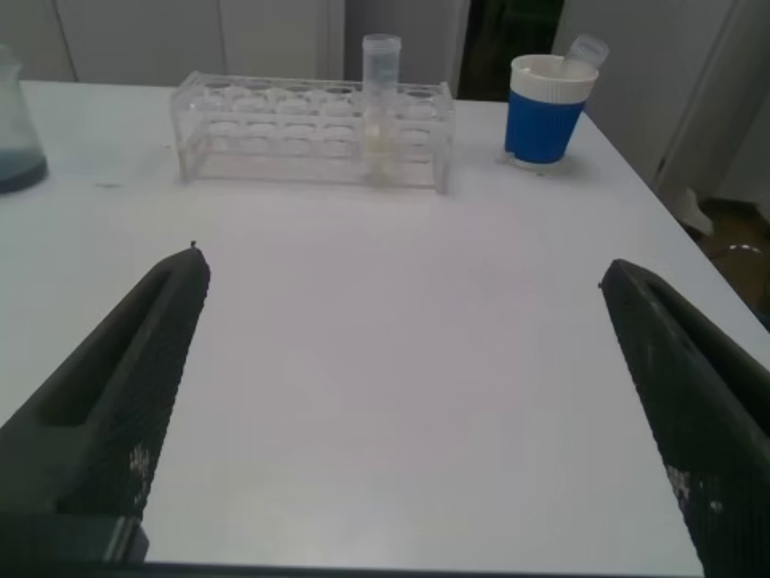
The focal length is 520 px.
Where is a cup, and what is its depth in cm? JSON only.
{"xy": [549, 93], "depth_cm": 45.8}
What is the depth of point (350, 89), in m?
0.469
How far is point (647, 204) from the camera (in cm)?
46.3
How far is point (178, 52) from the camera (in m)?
1.311
